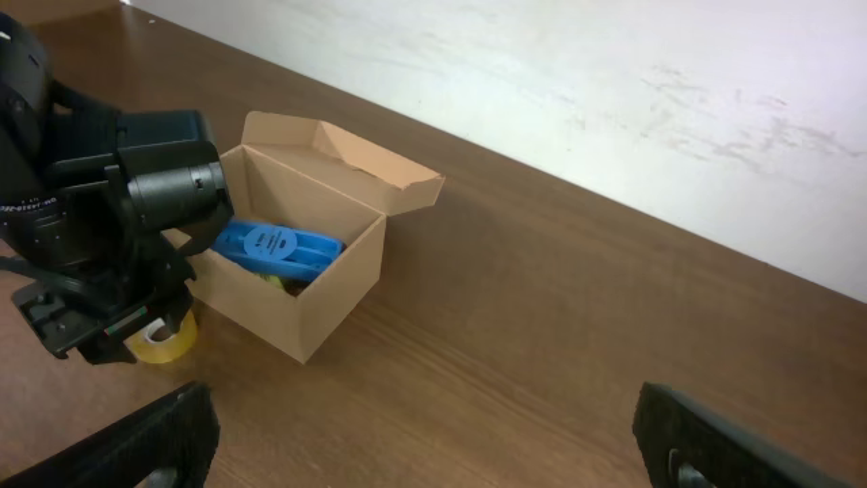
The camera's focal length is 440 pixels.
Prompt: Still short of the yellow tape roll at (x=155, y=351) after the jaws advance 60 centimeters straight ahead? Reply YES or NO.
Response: NO.

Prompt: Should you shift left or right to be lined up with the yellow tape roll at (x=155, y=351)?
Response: left

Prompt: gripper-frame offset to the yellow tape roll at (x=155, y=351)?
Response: 24.7 centimeters left, 17.9 centimeters down, 24.0 centimeters forward.

